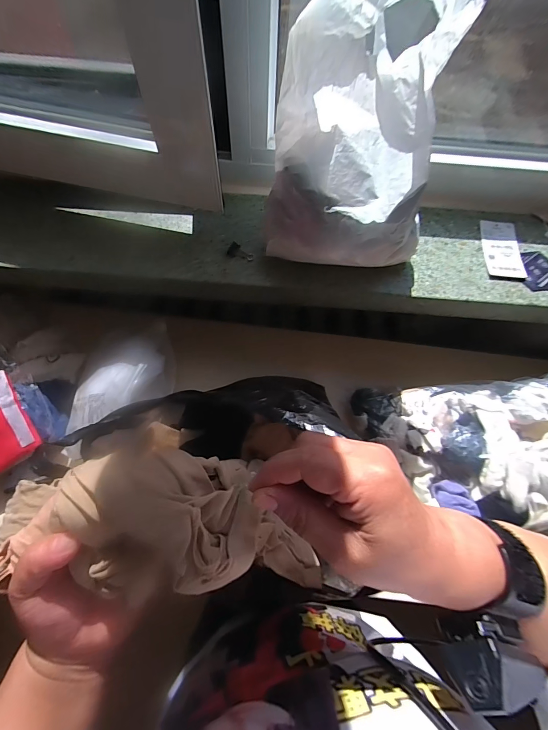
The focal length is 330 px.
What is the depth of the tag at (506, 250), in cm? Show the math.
Endpoints: (493, 221), (508, 279)
Real size ~ 8.8 cm
Apparent size = sqrt((508 - 493)**2 + (279 - 221)**2) = 60 px
Depth = focal length * real size / apparent size = 330 * 8.8 / 60 = 48.4 cm
